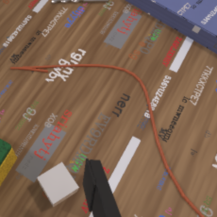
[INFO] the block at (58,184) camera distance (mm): 210
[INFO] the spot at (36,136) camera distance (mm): 252
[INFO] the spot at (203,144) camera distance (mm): 283
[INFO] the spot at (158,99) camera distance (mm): 298
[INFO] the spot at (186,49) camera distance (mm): 335
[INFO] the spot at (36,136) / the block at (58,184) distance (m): 0.06
